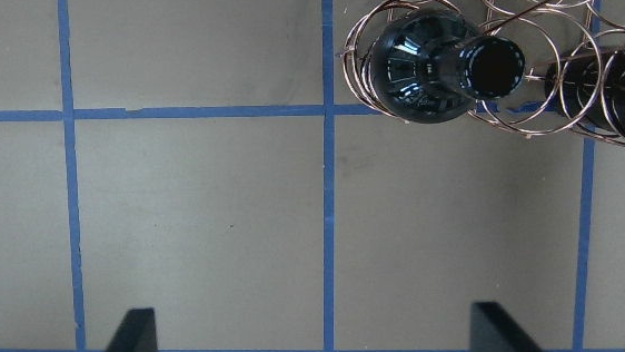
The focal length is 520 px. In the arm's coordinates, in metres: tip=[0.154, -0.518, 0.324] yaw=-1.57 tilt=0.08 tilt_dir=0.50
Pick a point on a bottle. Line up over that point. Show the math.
Bottle: at (433, 65)
Spot straight below the gripper: (298, 172)
Error right in the image ≈ 0.071 m
Error up in the image ≈ 0.084 m
Image right, in the arm's axes = (cos(yaw), sin(yaw)) = (cos(-1.57), sin(-1.57)) = (0.001, -1.000)
Image up, in the arm's axes = (-sin(yaw), cos(yaw)) = (1.000, 0.001)
Move = error right × image right + error up × image up = 0.071 × (0.001, -1.000) + 0.084 × (1.000, 0.001) = (0.084, -0.071) m
Target = tip + move = (0.154, -0.518) + (0.084, -0.071) = (0.238, -0.589) m
Length of the move = √(0.084² + (-0.071)²) = 0.110 m
Lined up before moving (within 0.02 m)? 0.110 ≥ 0.02, so no
